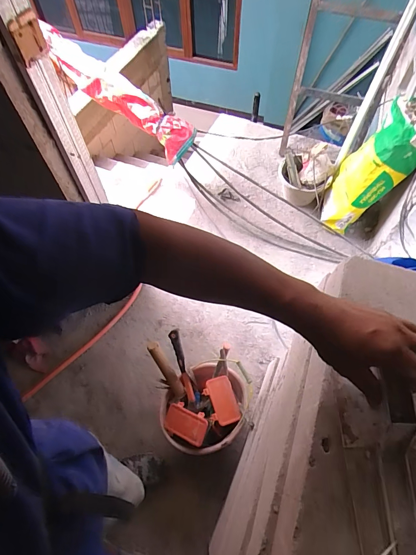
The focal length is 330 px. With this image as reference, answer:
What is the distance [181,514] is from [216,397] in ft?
1.377

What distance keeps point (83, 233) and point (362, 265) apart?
41.6cm

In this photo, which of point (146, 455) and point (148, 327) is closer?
point (146, 455)

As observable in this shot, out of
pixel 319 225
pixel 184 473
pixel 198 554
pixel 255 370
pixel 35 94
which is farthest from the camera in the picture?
pixel 319 225

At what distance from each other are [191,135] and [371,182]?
819mm

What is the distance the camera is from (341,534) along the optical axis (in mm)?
369

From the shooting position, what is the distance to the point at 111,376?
1381mm

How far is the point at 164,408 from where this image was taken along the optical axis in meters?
1.130

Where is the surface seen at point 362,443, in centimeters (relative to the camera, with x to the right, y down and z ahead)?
(18.2, 19.4, 39.1)

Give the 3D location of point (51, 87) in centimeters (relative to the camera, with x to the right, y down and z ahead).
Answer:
(-34.6, -42.0, 73.6)

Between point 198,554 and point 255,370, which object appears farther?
point 255,370

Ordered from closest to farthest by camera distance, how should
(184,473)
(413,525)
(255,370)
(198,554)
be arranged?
(413,525), (198,554), (184,473), (255,370)

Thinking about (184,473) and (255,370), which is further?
(255,370)

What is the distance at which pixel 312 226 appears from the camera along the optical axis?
1680 mm

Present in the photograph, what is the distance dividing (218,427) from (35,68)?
3.609 feet

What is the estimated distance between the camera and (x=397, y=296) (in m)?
0.504

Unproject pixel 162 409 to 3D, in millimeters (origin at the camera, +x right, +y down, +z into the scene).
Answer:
(-155, 446, 1127)

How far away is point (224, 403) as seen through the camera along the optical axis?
108.3 cm

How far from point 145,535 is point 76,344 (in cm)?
74.0

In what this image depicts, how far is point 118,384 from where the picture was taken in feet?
4.478

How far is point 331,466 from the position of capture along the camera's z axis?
396mm

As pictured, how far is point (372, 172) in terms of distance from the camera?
1.381 metres

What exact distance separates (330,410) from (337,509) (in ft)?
0.344
